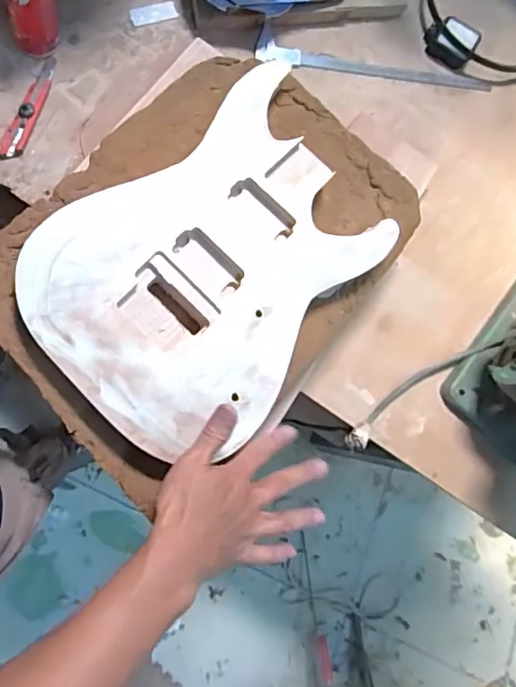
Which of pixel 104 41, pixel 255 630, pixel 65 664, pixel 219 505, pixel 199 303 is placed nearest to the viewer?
pixel 65 664

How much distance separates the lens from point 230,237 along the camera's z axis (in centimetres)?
57.3

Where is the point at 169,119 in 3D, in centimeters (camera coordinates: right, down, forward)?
(-11.4, -28.6, 60.4)

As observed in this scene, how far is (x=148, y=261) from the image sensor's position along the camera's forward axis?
1.786ft

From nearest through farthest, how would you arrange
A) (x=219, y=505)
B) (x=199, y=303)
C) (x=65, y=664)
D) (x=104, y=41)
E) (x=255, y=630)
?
(x=65, y=664), (x=219, y=505), (x=199, y=303), (x=104, y=41), (x=255, y=630)

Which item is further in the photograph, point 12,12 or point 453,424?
point 453,424

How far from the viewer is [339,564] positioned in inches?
57.17

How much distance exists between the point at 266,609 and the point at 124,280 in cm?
109.9

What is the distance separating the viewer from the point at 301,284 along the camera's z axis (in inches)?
23.30

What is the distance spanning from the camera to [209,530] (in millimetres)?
465

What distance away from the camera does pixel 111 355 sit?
525 millimetres

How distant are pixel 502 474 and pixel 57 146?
0.732 meters

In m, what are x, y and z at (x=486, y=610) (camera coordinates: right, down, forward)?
(0.500, 0.579, 1.530)

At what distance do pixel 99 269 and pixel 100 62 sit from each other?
0.385 m

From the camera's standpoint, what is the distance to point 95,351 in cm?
52.1

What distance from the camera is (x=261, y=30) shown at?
29.93 inches

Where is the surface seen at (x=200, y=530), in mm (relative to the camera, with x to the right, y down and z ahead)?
(-55, 137, 460)

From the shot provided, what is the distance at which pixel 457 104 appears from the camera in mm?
849

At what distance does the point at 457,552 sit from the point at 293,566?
0.412 meters

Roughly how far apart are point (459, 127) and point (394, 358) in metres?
0.386

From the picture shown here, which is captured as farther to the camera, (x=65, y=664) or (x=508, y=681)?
(x=508, y=681)

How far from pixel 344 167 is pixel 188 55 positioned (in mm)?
285

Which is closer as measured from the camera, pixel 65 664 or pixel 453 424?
pixel 65 664
